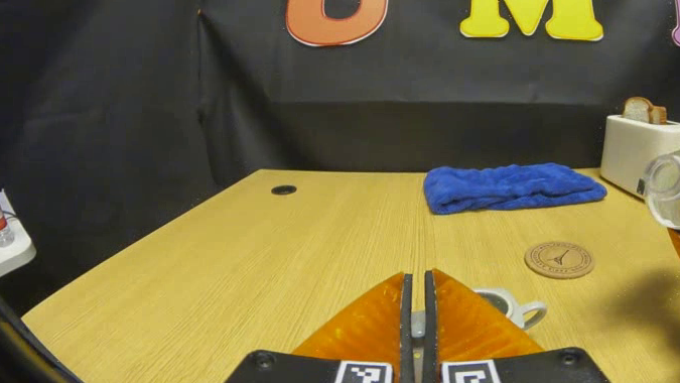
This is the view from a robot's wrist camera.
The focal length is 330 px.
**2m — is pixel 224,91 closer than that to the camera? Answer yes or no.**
Yes

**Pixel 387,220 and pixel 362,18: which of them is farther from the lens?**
Pixel 362,18, by depth.

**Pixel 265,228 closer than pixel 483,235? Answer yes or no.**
No

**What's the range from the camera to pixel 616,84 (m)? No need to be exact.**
0.46m from the camera.

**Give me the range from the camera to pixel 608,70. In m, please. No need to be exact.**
Looks like 0.46m.

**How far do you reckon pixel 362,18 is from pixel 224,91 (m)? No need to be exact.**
Roughly 0.42m.

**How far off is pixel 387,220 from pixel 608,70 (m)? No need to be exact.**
The distance is about 0.59m.

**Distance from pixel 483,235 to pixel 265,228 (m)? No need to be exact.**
Around 0.32m, point to point.

